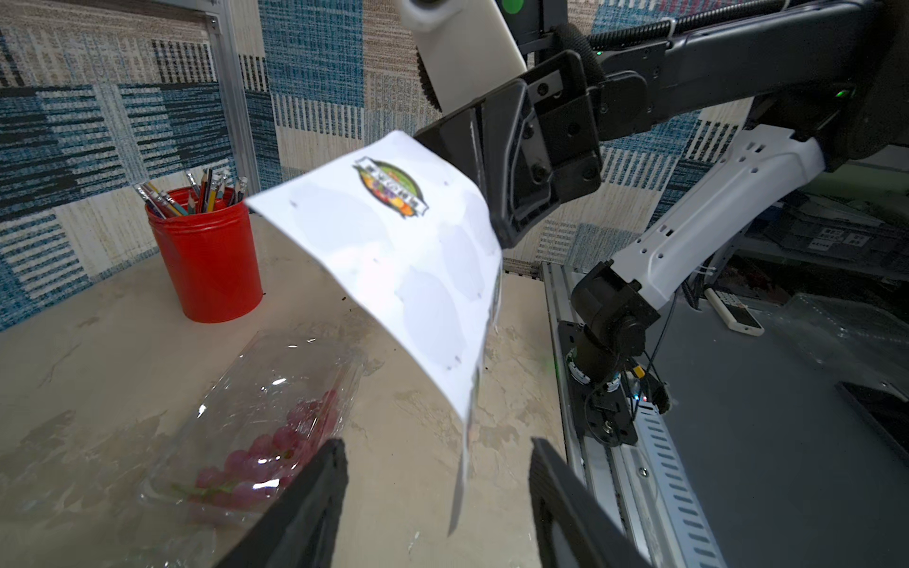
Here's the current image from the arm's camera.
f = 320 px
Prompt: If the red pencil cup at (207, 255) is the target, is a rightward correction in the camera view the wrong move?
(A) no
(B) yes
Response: (B) yes

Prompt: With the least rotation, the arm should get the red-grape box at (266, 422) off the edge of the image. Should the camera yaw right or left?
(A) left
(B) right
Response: (B) right

